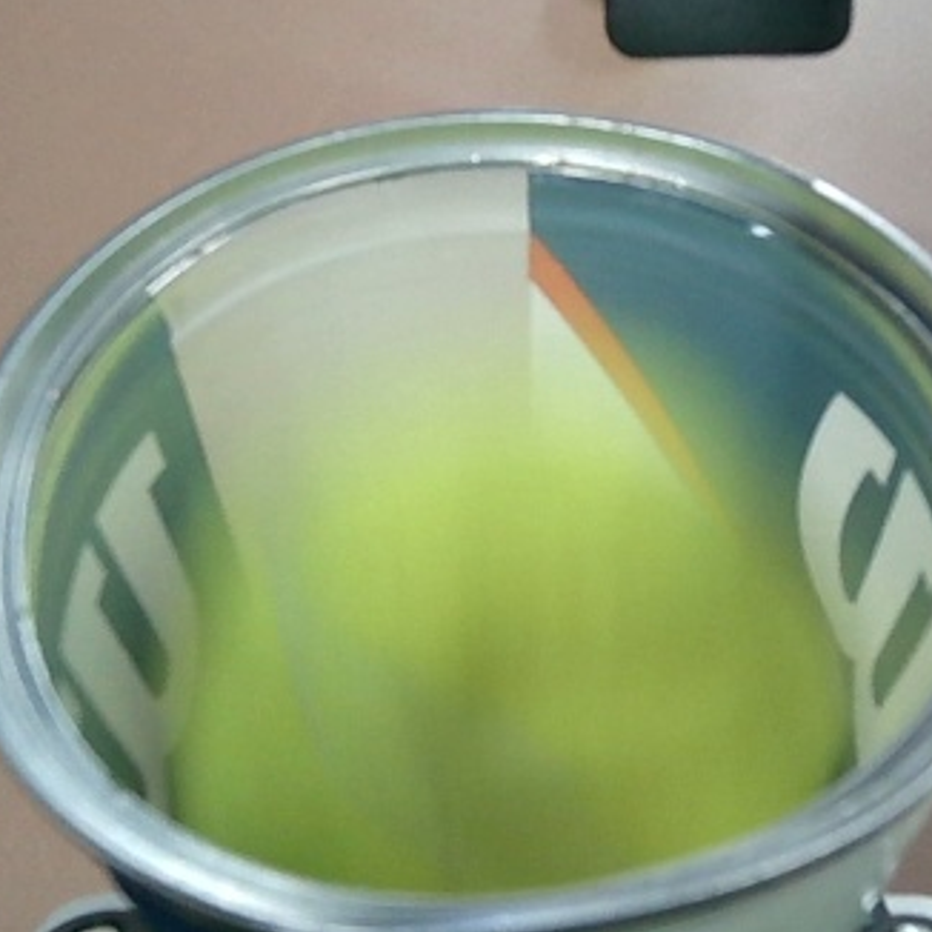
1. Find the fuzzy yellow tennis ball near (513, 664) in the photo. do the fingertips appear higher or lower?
lower
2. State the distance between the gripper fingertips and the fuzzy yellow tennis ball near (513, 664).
3 cm
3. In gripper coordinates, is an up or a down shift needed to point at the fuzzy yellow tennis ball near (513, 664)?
up
